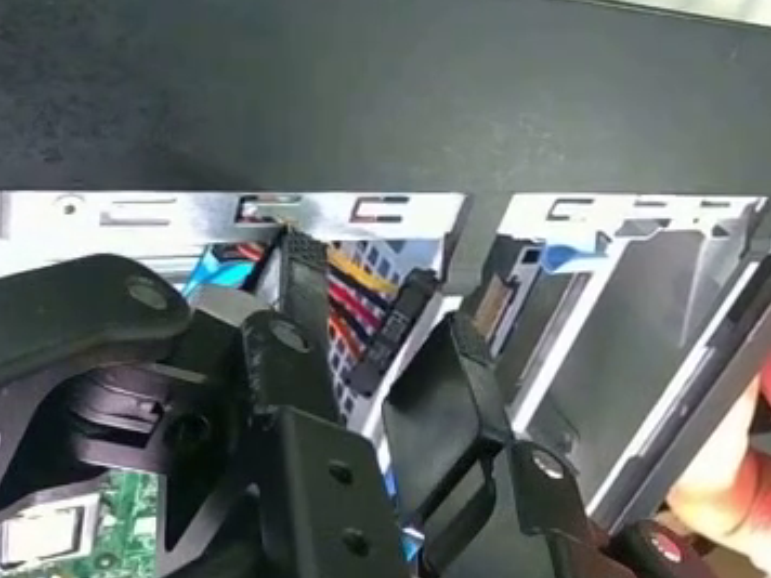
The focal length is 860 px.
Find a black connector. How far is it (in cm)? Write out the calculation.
Pixel: (421, 284)
Opposite edges: (356, 392), (428, 272)
Size in the image = √((428 − 356)² + (392 − 272)²) = 140 px
Real size ≈ 2.6 cm
Distance from the camera = focal length × real size / size in the image = 860 × 2.6 / 140 = 16.0 cm
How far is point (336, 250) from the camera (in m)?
0.171
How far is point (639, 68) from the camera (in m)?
0.152
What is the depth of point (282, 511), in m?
0.086
